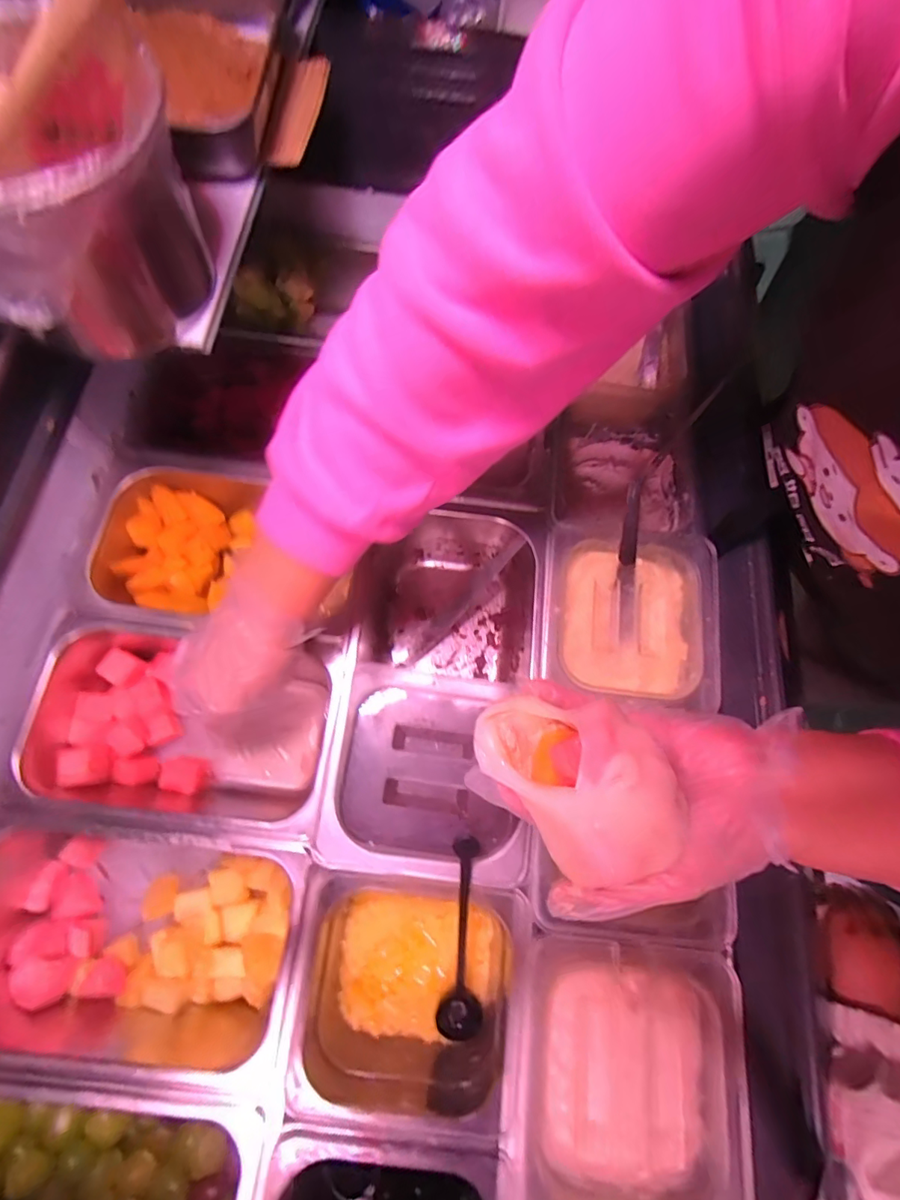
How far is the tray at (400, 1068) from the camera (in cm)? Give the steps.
Edge pixels: (426, 877), (390, 1139)
True span ≈ 22.0 cm
Span in the image = √((426 − 390)² + (1139 − 877)²) = 264 px
Focal length ≈ 490 px
Distance = focal length × true span ÷ span in the image = 490 × 22.0 ÷ 264 = 40.8 cm
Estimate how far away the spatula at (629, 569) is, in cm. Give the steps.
Edge pixels: (630, 481), (625, 643)
True span ≈ 15.5 cm
Span in the image = √((630 − 625)² + (643 − 481)²) = 162 px
Distance = focal length × true span ÷ span in the image = 490 × 15.5 ÷ 162 = 46.9 cm
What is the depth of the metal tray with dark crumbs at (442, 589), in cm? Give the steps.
Edge pixels: (354, 594), (533, 594)
True span ≈ 18.4 cm
Span in the image = 533 − 354 = 179 px
Distance = focal length × true span ÷ span in the image = 490 × 18.4 ÷ 179 = 50.4 cm
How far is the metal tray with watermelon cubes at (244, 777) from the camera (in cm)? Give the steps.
Edge pixels: (32, 708), (322, 745)
True span ≈ 27.3 cm
Span in the image = √((322 − 32)² + (745 − 708)²) = 292 px
Distance = focal length × true span ÷ span in the image = 490 × 27.3 ÷ 292 = 45.8 cm
